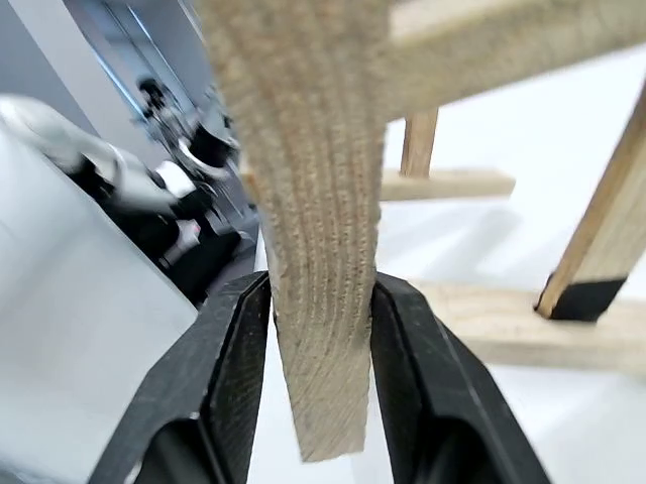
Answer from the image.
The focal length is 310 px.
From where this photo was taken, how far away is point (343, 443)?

0.126 m

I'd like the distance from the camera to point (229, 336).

0.064 m

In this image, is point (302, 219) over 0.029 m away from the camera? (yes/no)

Yes

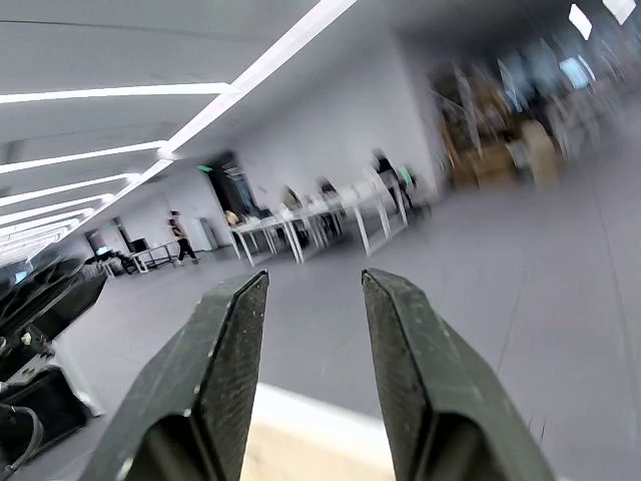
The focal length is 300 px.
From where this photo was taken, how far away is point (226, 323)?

0.065 m

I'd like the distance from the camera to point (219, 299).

0.071 m

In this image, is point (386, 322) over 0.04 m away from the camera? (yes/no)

Yes

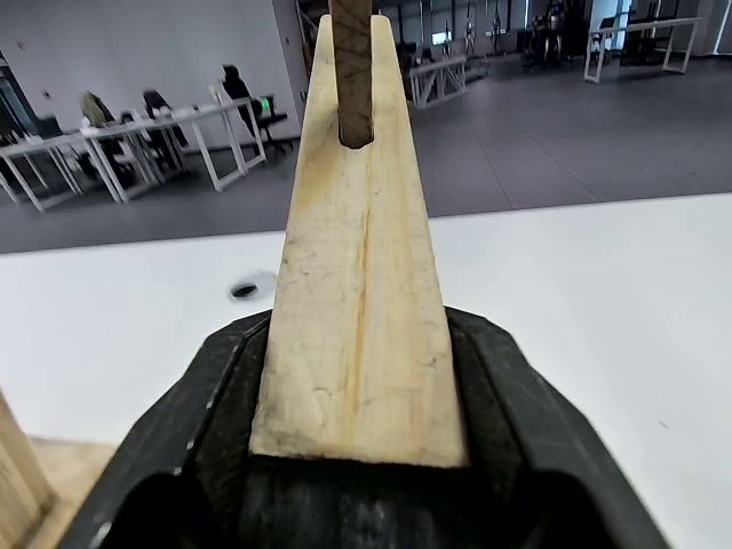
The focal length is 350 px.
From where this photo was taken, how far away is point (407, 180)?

0.100 m

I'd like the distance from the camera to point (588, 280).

0.288 m

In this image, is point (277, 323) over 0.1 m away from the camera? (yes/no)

No

